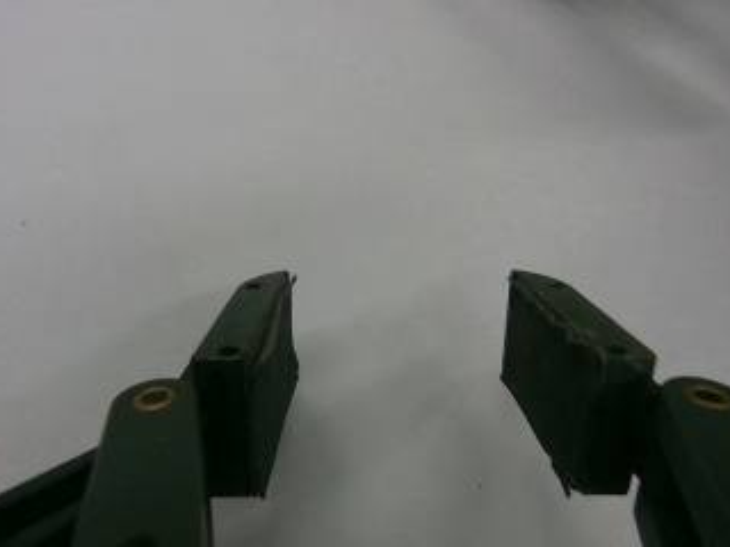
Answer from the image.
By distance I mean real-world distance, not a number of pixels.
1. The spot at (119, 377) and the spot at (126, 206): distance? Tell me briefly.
Roughly 4.9 cm.
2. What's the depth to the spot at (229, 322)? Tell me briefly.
It's roughly 7.7 cm from the lens.
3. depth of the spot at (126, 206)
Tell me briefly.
About 13.0 cm from the camera.
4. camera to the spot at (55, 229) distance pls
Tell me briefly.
The camera is 12.2 cm from the spot at (55, 229).
